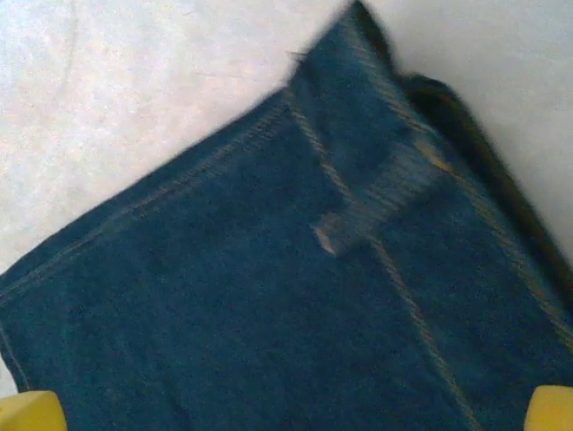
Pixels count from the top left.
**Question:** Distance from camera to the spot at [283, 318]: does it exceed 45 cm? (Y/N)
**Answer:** N

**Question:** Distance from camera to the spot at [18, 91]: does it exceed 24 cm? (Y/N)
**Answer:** Y

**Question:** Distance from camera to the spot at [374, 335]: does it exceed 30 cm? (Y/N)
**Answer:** N

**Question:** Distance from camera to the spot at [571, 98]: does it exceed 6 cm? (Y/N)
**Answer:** Y

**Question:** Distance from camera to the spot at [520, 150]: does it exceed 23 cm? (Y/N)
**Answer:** N

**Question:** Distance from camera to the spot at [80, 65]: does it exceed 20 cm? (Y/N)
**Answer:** Y

